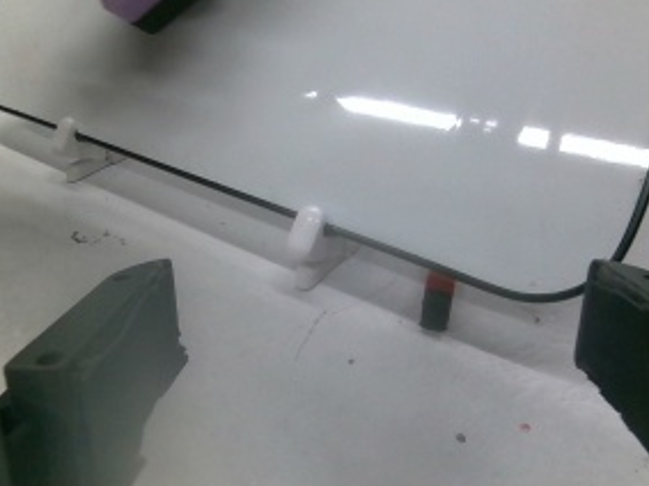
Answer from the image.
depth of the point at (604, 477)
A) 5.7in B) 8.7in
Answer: A
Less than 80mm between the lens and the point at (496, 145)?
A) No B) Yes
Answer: A
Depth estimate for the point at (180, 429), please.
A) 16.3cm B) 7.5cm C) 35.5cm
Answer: A
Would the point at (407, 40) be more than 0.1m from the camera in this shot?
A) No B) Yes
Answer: B
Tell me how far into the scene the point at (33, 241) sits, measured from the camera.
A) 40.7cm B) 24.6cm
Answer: B
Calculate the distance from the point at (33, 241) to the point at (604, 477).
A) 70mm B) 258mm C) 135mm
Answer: B
